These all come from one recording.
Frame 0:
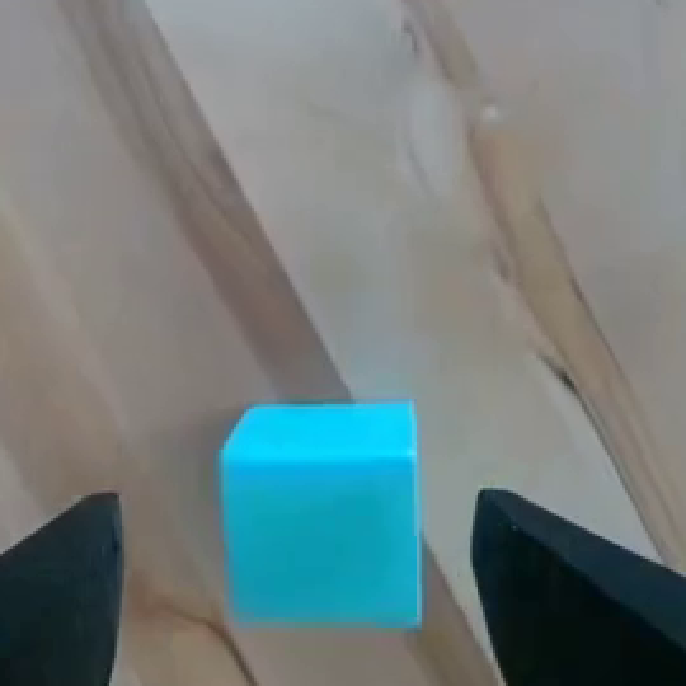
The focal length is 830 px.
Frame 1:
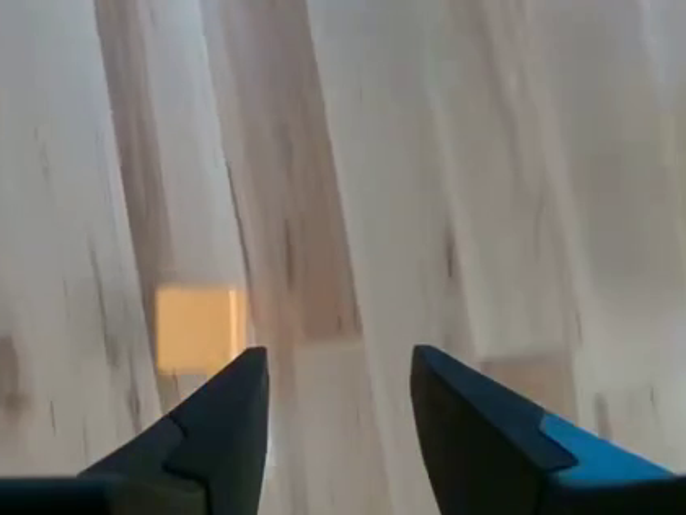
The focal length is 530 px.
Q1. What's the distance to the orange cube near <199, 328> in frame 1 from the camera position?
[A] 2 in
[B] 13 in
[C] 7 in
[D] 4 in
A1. [C]

